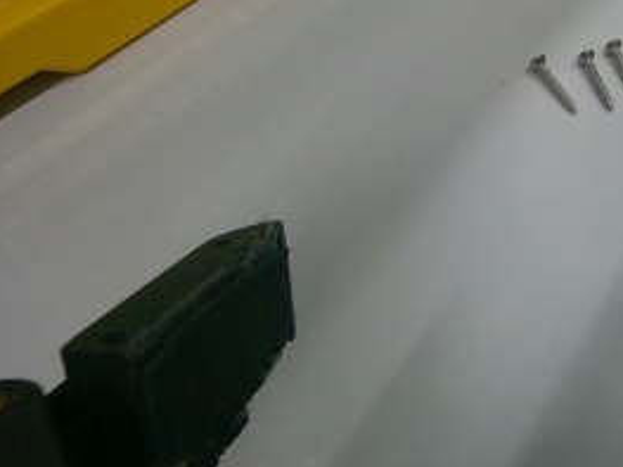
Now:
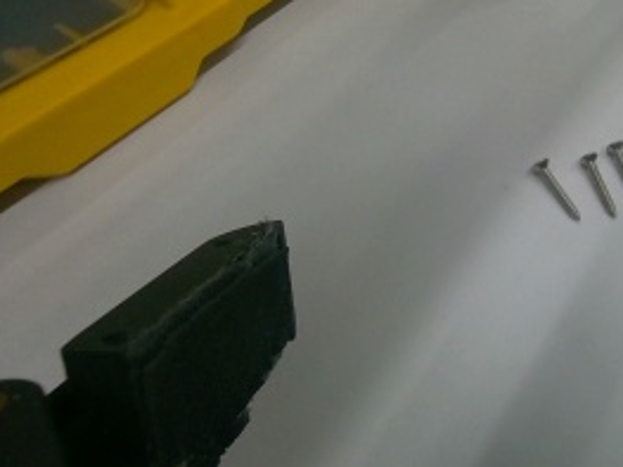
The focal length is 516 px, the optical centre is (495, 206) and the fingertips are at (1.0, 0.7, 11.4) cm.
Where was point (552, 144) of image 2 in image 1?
[549, 44]
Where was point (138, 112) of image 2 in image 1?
[147, 15]
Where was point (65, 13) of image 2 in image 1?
out of view
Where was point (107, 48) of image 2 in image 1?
out of view
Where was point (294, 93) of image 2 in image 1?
[299, 0]
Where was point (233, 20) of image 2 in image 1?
out of view
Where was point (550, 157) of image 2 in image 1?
[547, 54]
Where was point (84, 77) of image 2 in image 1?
out of view
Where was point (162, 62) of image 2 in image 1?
out of view
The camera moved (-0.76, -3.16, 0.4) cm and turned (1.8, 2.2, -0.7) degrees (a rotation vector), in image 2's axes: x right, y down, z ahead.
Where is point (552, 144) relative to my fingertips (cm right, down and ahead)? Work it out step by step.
In image 1: (549, 44)
Lens distortion: small
Without the rotation = (549, 44) rotated by (-1.8, -2.2, 0.7) degrees = (530, 63)
Disparity in y = 63 − 144 = -81 px
Pixels from centre = 63 − 206 = -143 px
Depth = (focal length × move down − pixels from centre × move ahead) ÷ disparity = (516 × (-3.16) − (-143) × 0.4) ÷ (-81) = (-1630.56 − (-57.2)) ÷ (-81) = -1573.36 ÷ (-81) = 19.4 cm
Right of the camera = (x − centre x) × depth ÷ focal length = (552 − 495) × 19.4 ÷ 516 = 2.1 cm
Down from the camera = (y − centre y) × depth ÷ focal length = (144 − 206) × 19.4 ÷ 516 = -2.3 cm
From the fingertips = (right, down, depth) − fingertips = (2.1, -2.3, 19.4) − (1.0, 0.7, 11.4) = (1.1, -3.0, 8.0) cm
If I closed now, would that point be between the fingertips? no
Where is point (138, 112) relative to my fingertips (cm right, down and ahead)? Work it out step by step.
In image 1: (147, 15)
Lens distortion: small
Without the rotation = (147, 15) rotated by (-1.8, -2.2, 0.7) degrees = (124, 24)
Disparity in y = 24 − 112 = -88 px
Pixels from centre = 24 − 206 = -182 px
Depth = (focal length × move down − pixels from centre × move ahead) ÷ disparity = (516 × (-3.16) − (-182) × 0.4) ÷ (-88) = (-1630.56 − (-72.8)) ÷ (-88) = -1557.76 ÷ (-88) = 17.7 cm
Right of the camera ≈ -12.4 cm
Down from the camera ≈ -3.3 cm
From the fingertips = (right, down, depth) − fingertips = (-12.4, -3.3, 17.7) − (1.0, 0.7, 11.4) = (-13.4, -4.0, 6.3) cm
If I closed now, would that point be between the fingertips? no
